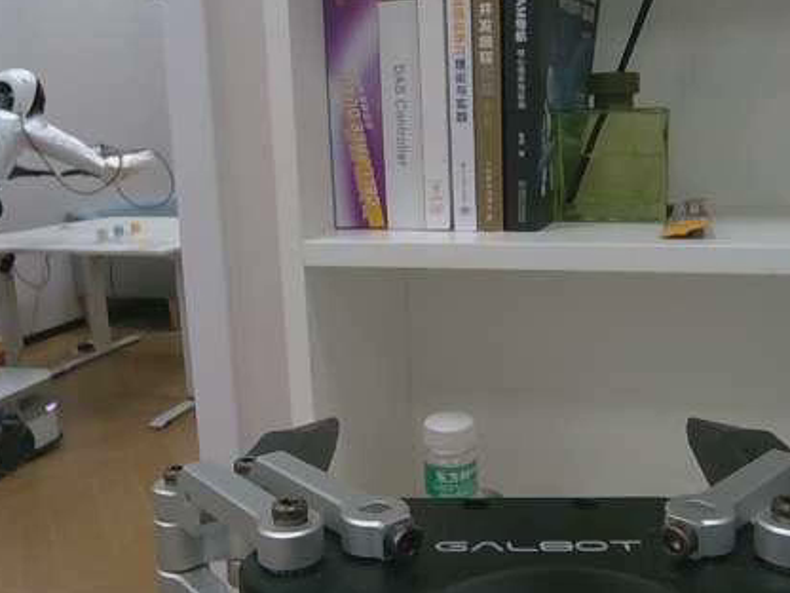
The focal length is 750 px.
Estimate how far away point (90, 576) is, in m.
2.00
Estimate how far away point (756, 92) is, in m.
0.67
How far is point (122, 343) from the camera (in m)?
4.08
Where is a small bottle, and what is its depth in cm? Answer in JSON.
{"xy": [449, 432], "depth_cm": 55.8}
